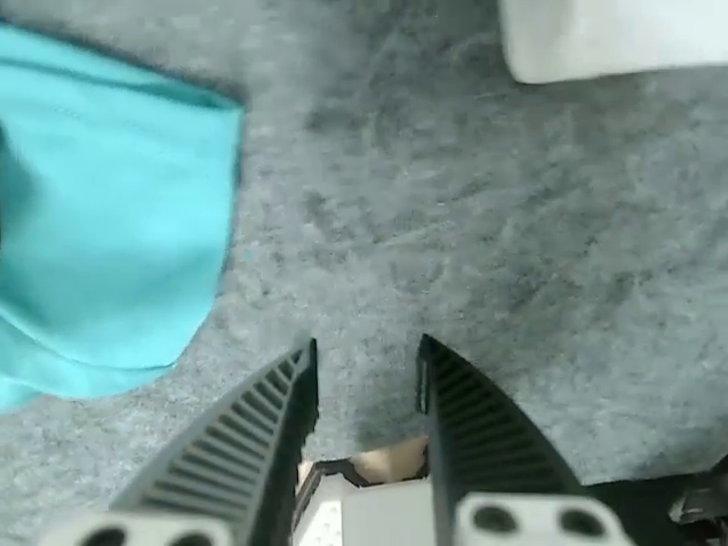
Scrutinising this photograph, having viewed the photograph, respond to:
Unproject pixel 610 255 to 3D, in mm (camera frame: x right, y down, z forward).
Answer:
(92, -7, 192)

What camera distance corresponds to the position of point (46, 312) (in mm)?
166

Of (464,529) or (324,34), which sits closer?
(464,529)

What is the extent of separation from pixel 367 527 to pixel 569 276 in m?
0.138

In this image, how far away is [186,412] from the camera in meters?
0.218

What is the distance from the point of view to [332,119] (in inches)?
6.28

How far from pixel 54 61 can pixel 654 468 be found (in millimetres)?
303

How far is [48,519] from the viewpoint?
0.248m

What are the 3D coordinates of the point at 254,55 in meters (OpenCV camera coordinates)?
(-0.032, -0.063, 0.149)

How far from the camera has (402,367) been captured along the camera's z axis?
0.696ft

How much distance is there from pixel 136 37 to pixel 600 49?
0.440 feet

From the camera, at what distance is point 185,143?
15.2 centimetres

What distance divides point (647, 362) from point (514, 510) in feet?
0.588

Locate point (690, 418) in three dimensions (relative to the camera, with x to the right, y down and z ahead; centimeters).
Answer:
(15.3, 6.8, 24.2)

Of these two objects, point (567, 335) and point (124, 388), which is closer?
point (124, 388)

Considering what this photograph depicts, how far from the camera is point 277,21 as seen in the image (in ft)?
0.475

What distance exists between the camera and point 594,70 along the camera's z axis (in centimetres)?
15.8

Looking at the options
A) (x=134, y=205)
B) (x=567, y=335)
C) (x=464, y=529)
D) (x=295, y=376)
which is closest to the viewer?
(x=464, y=529)

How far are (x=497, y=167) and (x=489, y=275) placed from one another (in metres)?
0.042

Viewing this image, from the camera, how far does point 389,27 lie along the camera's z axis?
0.148m

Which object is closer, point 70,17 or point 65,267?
point 70,17

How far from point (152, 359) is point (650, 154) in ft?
0.600

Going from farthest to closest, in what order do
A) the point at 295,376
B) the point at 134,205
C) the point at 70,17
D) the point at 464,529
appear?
1. the point at 134,205
2. the point at 70,17
3. the point at 295,376
4. the point at 464,529
